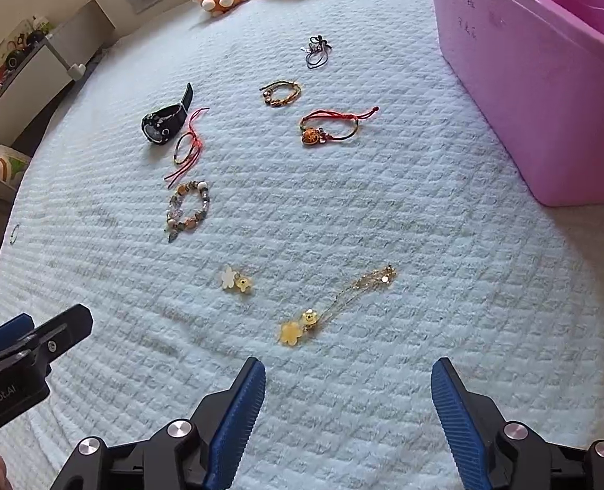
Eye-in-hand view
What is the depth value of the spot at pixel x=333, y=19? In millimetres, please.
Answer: The depth is 497 millimetres.
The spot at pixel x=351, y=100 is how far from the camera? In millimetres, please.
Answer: It's roughly 363 millimetres from the lens.
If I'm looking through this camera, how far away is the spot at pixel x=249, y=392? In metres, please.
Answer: The camera is 0.099 metres from the spot at pixel x=249, y=392.
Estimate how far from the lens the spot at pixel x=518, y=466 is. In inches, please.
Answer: Close to 1.9 inches.
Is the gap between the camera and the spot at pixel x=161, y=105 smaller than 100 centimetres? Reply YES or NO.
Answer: YES
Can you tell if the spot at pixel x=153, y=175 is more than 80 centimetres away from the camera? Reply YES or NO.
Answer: NO
